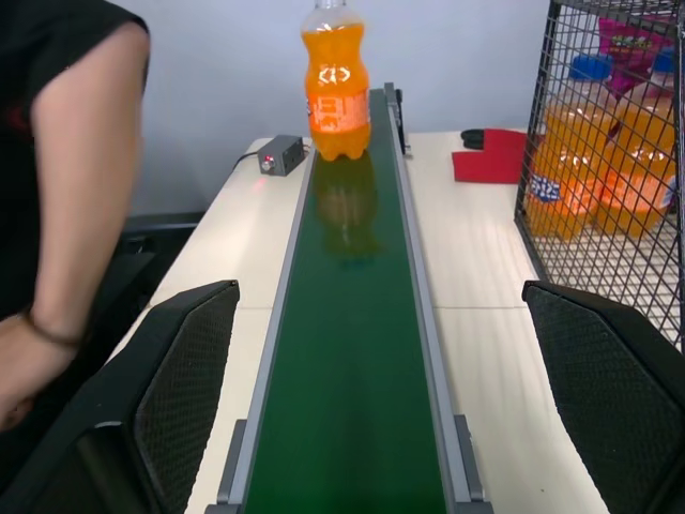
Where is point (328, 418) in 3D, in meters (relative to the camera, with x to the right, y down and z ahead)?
(-0.006, 0.075, 0.196)

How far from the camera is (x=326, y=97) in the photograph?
0.403m

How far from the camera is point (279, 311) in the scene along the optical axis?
0.878 ft

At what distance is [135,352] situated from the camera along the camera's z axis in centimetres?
6.7

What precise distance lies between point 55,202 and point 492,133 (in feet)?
1.793

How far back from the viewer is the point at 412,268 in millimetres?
286

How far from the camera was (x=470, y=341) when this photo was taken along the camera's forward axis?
0.323 m

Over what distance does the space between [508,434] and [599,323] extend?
21.7 centimetres

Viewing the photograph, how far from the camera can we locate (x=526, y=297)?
0.107 meters

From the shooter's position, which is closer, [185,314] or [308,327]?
[185,314]

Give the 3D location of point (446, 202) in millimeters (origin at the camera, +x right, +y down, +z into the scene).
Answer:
(122, -63, 488)

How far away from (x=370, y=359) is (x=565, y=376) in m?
0.143

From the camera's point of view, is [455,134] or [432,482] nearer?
[432,482]

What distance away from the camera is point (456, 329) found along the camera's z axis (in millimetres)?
335

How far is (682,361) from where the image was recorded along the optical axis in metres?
0.064

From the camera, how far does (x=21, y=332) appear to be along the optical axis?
0.369 meters

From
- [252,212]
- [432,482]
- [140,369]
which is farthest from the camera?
[252,212]

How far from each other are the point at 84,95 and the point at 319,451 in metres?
0.338

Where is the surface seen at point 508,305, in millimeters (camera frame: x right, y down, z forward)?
(139, 40, 350)

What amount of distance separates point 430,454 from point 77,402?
0.154 m

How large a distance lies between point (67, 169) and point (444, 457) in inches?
14.26

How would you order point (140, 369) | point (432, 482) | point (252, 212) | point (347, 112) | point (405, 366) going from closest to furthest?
point (140, 369) → point (432, 482) → point (405, 366) → point (347, 112) → point (252, 212)

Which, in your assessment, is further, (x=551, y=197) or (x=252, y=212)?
(x=252, y=212)
